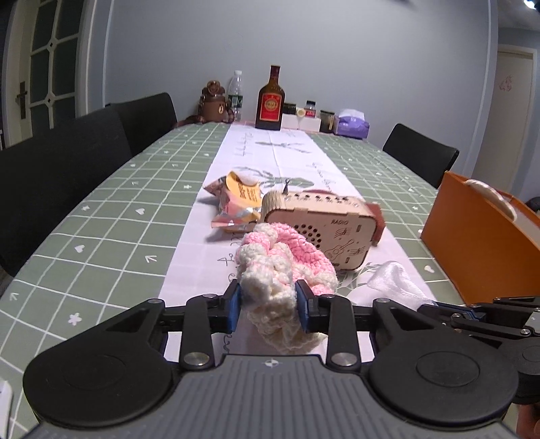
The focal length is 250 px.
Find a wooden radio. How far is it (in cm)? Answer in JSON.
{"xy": [338, 224], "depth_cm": 23.4}
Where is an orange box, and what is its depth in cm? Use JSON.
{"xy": [458, 221], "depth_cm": 26.8}
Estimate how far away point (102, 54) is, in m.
0.754
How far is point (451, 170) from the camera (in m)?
1.224
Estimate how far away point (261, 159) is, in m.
0.568
